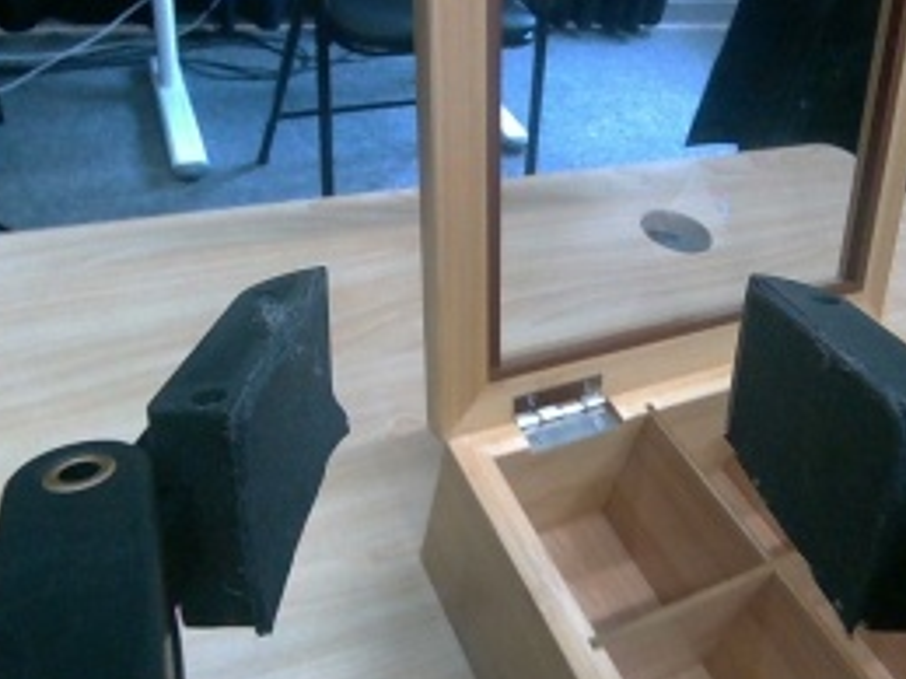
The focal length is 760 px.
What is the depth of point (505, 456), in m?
0.26
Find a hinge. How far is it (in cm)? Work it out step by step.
Position in the image: (564, 414)
Edges: (558, 385), (573, 439)
Size in the image = √((573 - 558)² + (439 - 385)²) = 56 px
Physical size ≈ 2.0 cm
Distance = focal length · physical size / size in the image = 760 · 2.0 / 56 = 27.1 cm
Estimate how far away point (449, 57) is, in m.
0.22
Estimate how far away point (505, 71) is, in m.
0.23
